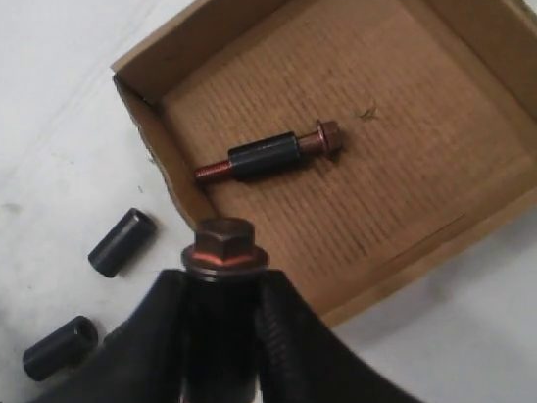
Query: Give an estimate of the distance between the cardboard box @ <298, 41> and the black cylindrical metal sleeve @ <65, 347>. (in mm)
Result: They're about 197 millimeters apart.
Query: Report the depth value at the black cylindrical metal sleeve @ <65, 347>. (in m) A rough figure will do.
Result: 0.24 meters or so.
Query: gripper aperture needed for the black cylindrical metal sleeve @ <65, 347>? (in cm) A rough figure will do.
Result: Looks like 2 centimeters.
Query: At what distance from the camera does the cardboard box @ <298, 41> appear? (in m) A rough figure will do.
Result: I'd estimate 0.26 meters.
